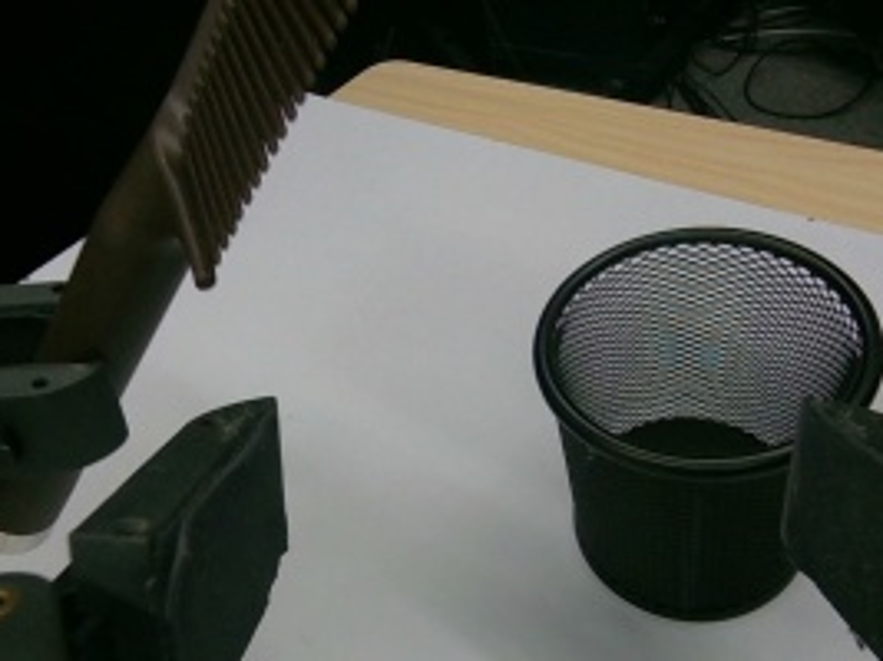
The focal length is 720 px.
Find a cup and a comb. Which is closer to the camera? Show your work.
Cup: at (709, 325), depth ≈ 24.3 cm
Comb: at (167, 216), depth ≈ 12.4 cm
Depths: 12.4 < 24.3
Closer: comb
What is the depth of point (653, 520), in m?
0.197
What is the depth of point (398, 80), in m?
0.578
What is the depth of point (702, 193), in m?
0.383
